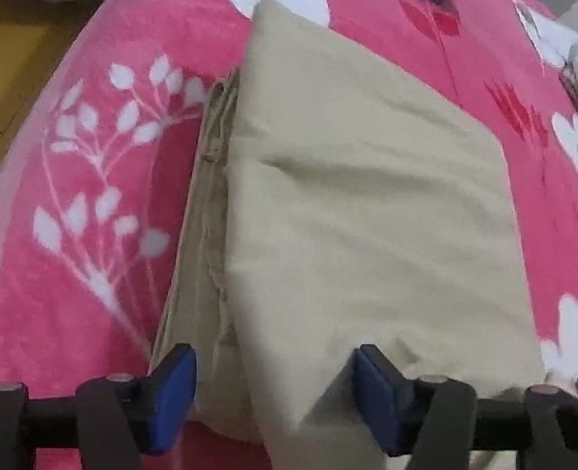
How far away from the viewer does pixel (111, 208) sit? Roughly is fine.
The camera depth at pixel (111, 208) is 9 inches.

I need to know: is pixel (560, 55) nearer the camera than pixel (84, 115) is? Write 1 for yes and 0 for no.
0

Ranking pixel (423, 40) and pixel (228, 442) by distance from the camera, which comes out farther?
Of the pair pixel (423, 40) and pixel (228, 442), the one farther out is pixel (423, 40).

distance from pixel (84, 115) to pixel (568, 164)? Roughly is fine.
Between pixel (84, 115) and pixel (568, 164), the distance is 21 inches.

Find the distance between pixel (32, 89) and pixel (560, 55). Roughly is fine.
A straight line from pixel (32, 89) to pixel (560, 55) would be 35 inches long.

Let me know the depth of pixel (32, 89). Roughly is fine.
Pixel (32, 89) is at a depth of 30 inches.

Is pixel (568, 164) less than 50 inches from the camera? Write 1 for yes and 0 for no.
1

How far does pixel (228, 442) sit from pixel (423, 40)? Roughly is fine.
In the real scene, pixel (423, 40) and pixel (228, 442) are separated by 16 inches, point to point.

